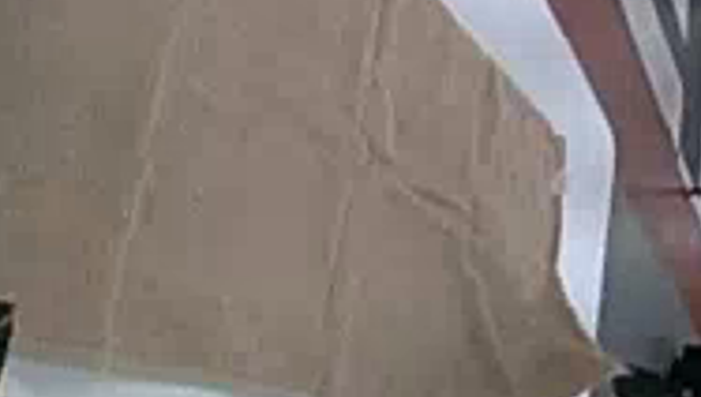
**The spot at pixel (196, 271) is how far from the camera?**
about 421 mm

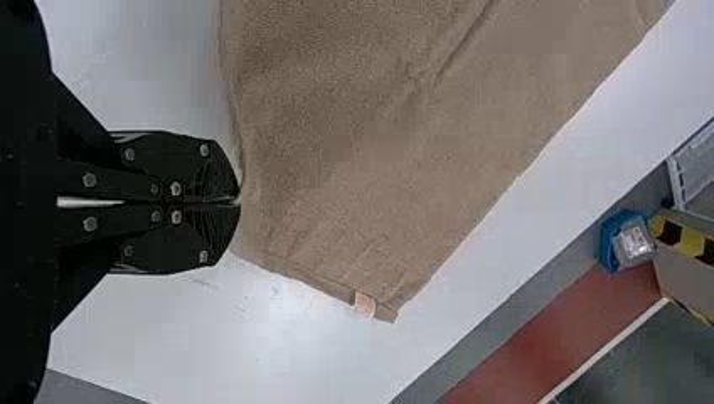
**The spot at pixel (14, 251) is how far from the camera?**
about 95 mm

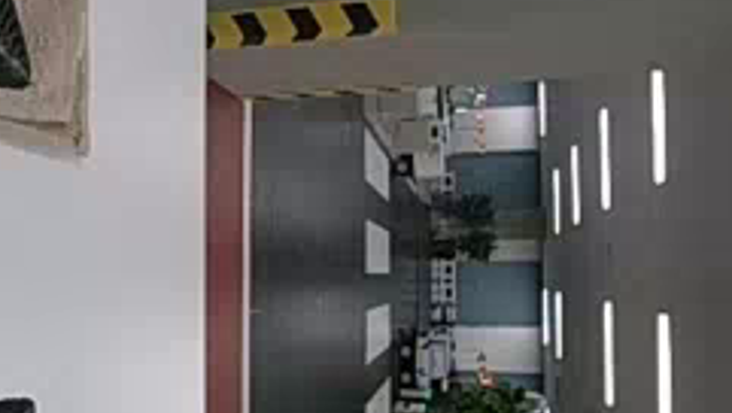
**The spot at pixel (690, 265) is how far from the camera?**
about 5509 mm

